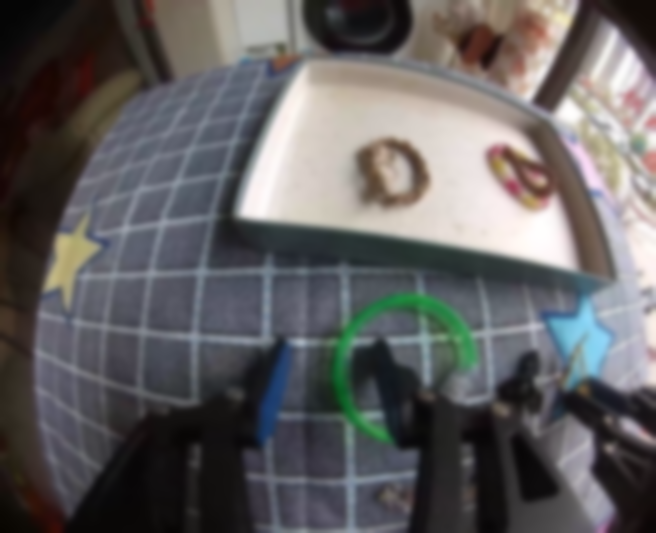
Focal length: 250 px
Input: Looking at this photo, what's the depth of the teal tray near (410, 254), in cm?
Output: 12.2
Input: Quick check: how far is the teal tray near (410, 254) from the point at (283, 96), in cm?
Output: 14.9
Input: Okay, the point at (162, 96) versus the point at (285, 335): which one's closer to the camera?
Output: point at (285, 335)
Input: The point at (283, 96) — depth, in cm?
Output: 15.2
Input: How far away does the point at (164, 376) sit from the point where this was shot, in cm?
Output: 11.8
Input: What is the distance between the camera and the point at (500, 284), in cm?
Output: 14.0
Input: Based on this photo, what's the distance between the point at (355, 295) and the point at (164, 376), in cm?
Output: 12.3
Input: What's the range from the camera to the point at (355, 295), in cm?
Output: 13.6
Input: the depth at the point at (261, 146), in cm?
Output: 13.3
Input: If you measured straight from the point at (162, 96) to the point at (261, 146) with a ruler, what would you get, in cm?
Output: 26.7
